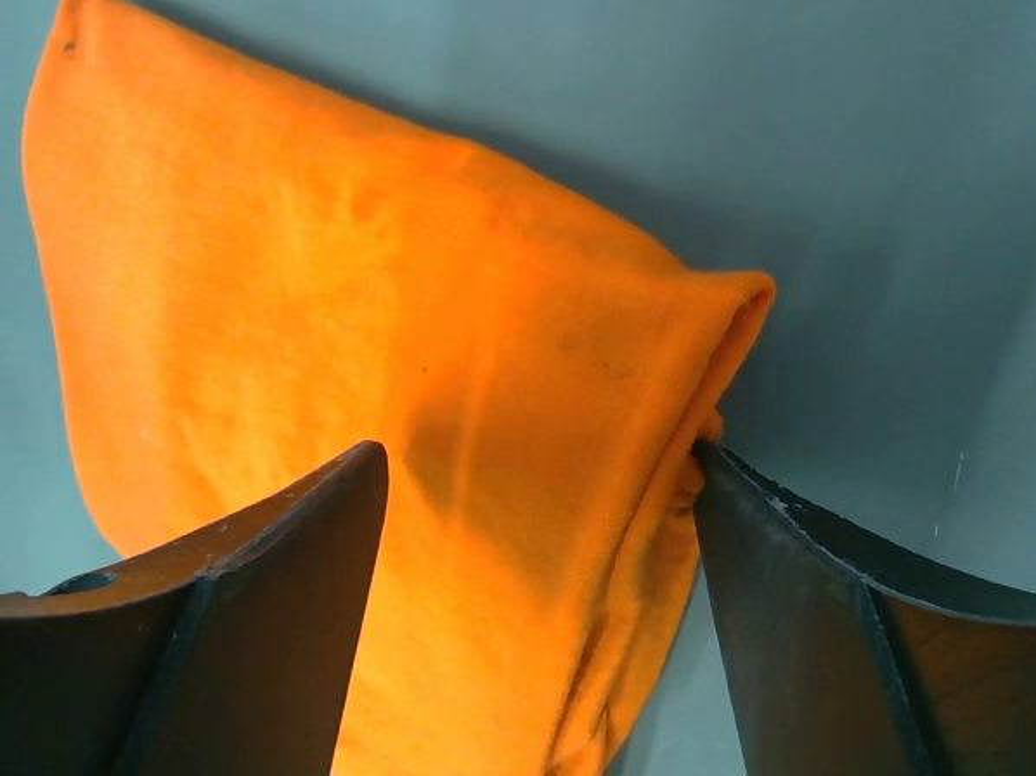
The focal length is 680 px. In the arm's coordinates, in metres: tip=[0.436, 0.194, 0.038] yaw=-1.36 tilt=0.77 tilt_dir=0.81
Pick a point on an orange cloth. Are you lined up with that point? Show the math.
Orange cloth: pixel (290, 272)
Going straight down, the gripper lands at: (537, 458)
Gap right in the image: about -0.069 m
Gap up in the image: about 0.036 m
Image right, in the arm's axes = (cos(yaw), sin(yaw)) = (cos(-1.36), sin(-1.36)) = (0.209, -0.978)
Image up, in the arm's axes = (-sin(yaw), cos(yaw)) = (0.978, 0.209)
Move = gap right * image right + gap up * image up = -0.069 * (0.209, -0.978) + 0.036 * (0.978, 0.209) = (0.021, 0.075) m
Target = tip + move = (0.436, 0.194) + (0.021, 0.075) = (0.457, 0.269) m
Distance to move = sqrt(0.021^2 + 0.075^2) = 0.078 m
Lined up (within 0.02 m)? 0.078 >= 0.02, so no
